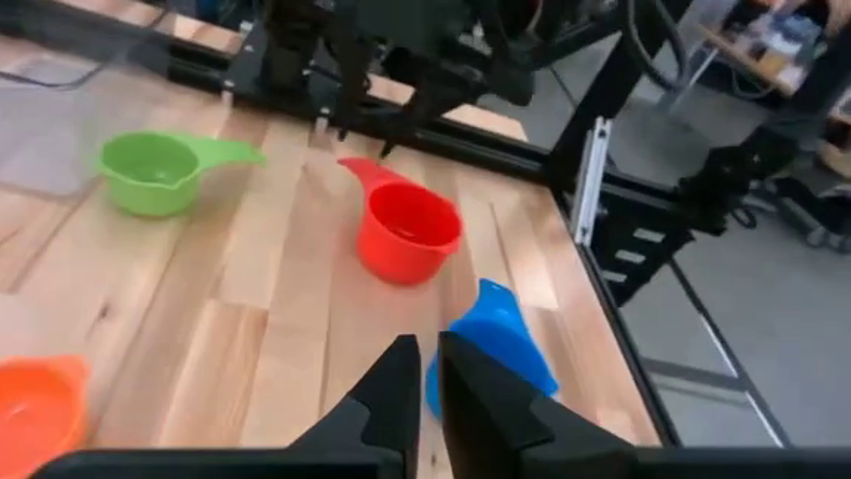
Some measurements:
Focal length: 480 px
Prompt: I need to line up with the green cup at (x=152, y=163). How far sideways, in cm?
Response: 20.2 centimetres to the left or so.

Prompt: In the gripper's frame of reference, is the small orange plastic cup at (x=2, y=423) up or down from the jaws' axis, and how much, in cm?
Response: You'd move 9.8 centimetres down.

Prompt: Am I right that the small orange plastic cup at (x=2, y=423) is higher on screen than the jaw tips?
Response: No.

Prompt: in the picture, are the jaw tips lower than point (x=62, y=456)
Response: No.

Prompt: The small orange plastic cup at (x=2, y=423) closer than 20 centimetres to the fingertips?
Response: no

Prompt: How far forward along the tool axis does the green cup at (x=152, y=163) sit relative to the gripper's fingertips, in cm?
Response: Looks like 30.5 centimetres.

